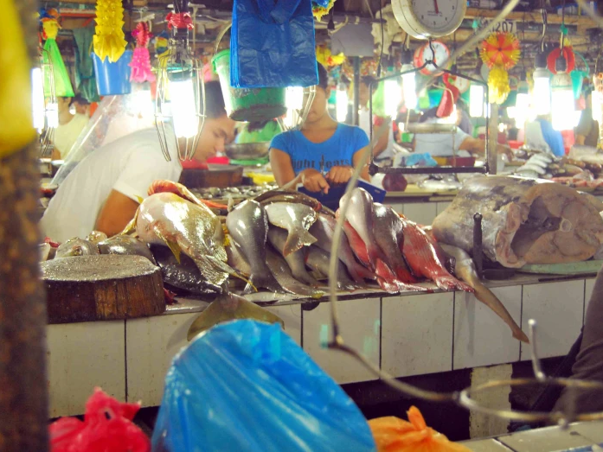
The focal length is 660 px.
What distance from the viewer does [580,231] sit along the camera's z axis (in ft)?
12.2

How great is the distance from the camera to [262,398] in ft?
4.36

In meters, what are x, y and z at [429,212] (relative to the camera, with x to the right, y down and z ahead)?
(1.47, -0.16, 7.60)

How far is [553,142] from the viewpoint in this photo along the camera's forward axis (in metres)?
11.8

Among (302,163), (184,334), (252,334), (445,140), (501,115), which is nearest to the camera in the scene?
(252,334)

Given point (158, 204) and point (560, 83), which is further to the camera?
point (560, 83)

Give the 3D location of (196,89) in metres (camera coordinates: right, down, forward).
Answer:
(-0.66, -0.86, 4.21)

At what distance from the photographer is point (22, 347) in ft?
2.97

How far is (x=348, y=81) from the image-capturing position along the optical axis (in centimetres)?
1543

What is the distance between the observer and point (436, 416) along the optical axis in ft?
11.6

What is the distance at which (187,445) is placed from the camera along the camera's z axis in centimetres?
127

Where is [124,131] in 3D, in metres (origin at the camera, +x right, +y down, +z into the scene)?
(-1.90, -1.01, 7.17)

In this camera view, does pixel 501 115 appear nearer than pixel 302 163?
No

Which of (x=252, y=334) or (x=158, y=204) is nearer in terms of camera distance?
(x=252, y=334)

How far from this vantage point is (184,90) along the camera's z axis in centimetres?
412

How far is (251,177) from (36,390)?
26.9 feet

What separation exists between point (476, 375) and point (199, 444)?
2.56 meters

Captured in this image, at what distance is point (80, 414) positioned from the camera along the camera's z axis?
2843 mm

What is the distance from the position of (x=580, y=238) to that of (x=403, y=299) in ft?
3.90

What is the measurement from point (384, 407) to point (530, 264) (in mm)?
1165

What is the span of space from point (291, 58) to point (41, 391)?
8.58 feet

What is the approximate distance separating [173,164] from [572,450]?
3.49 meters

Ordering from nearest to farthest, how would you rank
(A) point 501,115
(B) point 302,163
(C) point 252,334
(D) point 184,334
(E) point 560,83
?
(C) point 252,334
(D) point 184,334
(B) point 302,163
(E) point 560,83
(A) point 501,115
